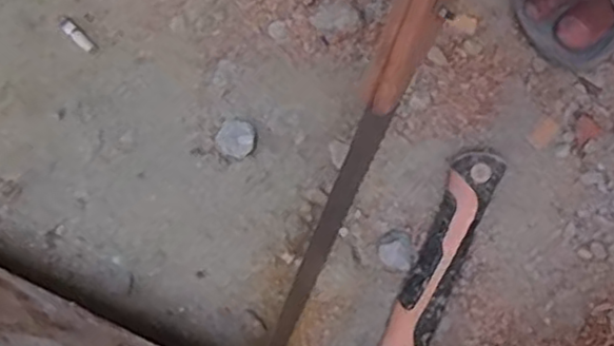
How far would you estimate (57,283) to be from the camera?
19.37 inches

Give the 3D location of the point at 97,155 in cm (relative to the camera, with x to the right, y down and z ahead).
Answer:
(-14.2, -1.3, 51.3)

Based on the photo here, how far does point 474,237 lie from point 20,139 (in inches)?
12.41

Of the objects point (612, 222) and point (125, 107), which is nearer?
point (612, 222)

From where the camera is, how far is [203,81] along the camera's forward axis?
1.714ft

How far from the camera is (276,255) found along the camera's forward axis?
1.565 feet

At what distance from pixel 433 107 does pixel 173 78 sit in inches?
7.42

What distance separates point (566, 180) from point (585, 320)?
0.09 metres

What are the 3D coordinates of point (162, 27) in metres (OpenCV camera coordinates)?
(-0.105, -0.107, 0.537)

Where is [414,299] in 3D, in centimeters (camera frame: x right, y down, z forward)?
(6.8, 7.9, 44.7)

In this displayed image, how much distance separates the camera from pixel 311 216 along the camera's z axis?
482mm

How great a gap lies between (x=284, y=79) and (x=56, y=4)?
0.18 metres

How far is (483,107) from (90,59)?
0.28 meters

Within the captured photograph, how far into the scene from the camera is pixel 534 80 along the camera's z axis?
49.9cm

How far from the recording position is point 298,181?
19.31 inches

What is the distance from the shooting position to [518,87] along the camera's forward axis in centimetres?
50.0

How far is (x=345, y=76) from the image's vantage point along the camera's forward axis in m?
0.52

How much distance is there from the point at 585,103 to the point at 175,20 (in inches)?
12.05

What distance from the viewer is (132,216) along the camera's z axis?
1.631 ft

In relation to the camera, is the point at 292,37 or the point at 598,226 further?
the point at 292,37

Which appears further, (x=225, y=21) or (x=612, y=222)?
(x=225, y=21)
